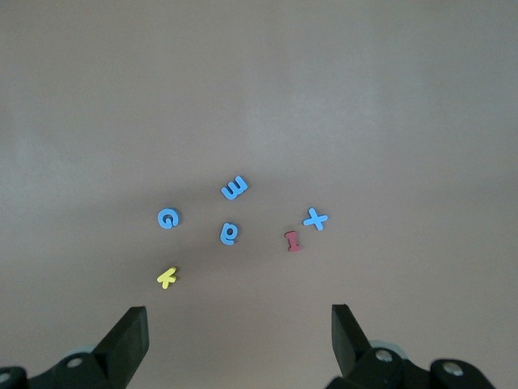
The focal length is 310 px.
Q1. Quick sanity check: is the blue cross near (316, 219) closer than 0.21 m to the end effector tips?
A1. No.

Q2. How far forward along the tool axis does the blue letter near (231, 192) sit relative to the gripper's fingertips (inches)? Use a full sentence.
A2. Counting only the direction the gripper points, the blue letter near (231, 192) is ahead of the jaw tips by 13 in.

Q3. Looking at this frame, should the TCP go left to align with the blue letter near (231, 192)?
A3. Yes.

